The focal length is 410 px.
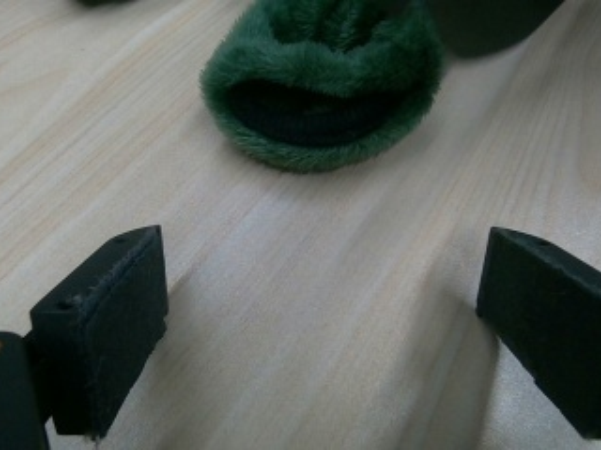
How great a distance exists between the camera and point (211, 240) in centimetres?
11.2

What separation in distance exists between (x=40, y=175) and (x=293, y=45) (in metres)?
0.08

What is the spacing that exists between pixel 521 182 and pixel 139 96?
125 mm

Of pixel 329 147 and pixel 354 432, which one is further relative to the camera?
pixel 329 147

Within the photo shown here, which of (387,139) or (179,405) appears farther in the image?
(387,139)

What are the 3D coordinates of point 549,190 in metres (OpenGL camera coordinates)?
(0.074, 0.010, -0.123)

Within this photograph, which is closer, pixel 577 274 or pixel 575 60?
pixel 577 274

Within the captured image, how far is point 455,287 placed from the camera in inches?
4.24

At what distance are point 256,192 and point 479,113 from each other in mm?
80

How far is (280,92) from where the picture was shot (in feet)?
0.38

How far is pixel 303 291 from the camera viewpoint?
4.16 inches

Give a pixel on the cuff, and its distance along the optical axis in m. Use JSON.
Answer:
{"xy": [322, 79], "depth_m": 0.108}

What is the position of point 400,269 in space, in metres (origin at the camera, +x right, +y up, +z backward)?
(0.027, -0.012, -0.110)

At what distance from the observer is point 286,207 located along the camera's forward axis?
11.8 centimetres

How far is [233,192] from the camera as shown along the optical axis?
0.392 feet

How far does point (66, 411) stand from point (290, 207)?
0.07 meters

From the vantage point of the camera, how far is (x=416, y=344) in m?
0.10

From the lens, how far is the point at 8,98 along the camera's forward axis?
5.28 inches
